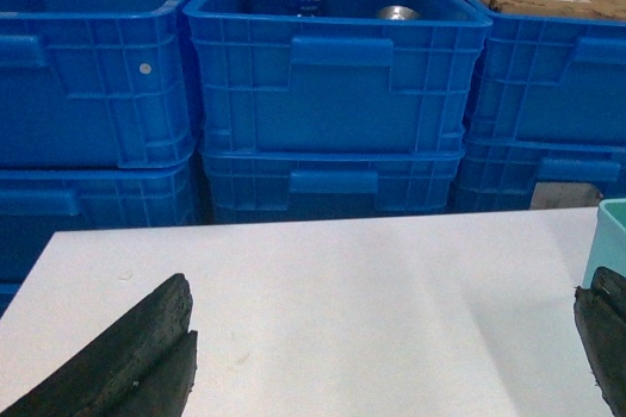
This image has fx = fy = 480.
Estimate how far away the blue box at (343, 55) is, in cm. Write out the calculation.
Real size ≈ 29.1 cm
Edge pixels: (199, 55), (477, 55)
Apparent size = 477 − 199 = 278 px
Distance from the camera = focal length × real size ÷ apparent size = 480 × 29.1 ÷ 278 = 50.2 cm
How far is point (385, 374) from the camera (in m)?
0.372
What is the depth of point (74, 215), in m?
0.517
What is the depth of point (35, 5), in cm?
74.1
